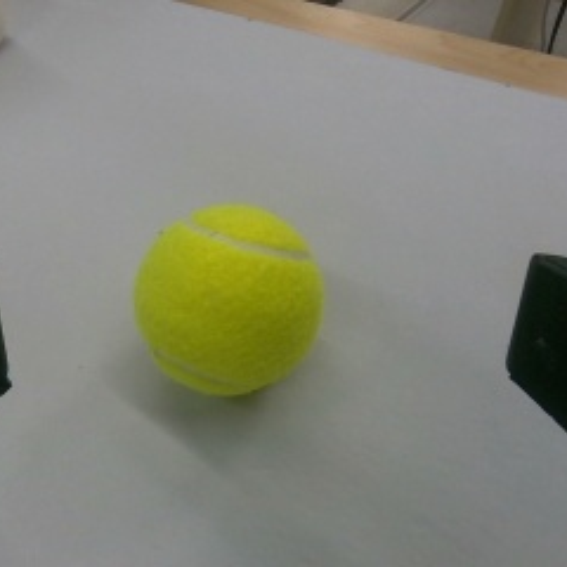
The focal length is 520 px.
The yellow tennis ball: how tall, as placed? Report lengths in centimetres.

6.5 cm

